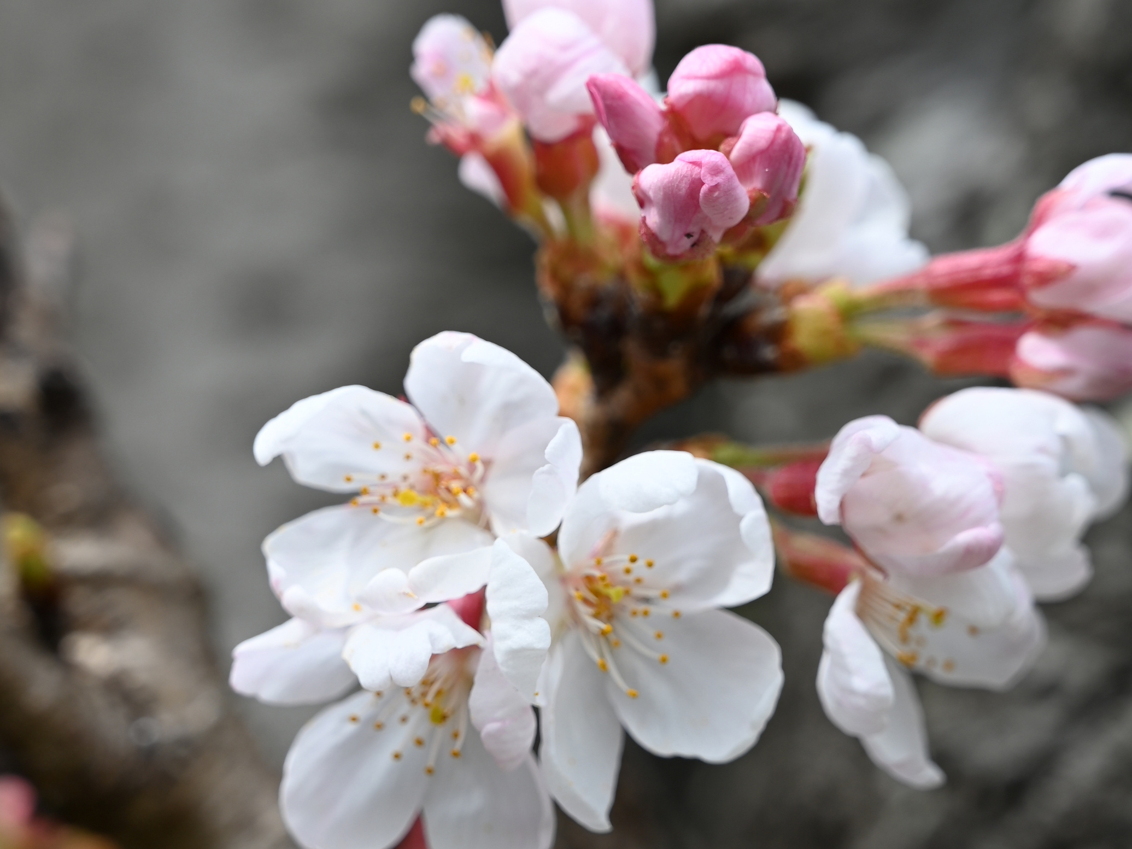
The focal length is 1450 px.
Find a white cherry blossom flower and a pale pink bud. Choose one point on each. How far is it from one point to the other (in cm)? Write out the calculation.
White cherry blossom flower: at (641, 623), depth ~ 12.3 cm
Pale pink bud: at (910, 500), depth ~ 11.5 cm
Difference across the image ~ 2.4 cm
Depth difference = 12.3 - 11.5 = 0.8 cm
Straight-line distance = sqrt(difference across the image**2 + depth difference**2) = sqrt(2.4**2 + 0.8**2) = 2.5 cm
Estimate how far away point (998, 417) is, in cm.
12.5
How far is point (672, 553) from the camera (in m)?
0.118
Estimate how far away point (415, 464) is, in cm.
12.5
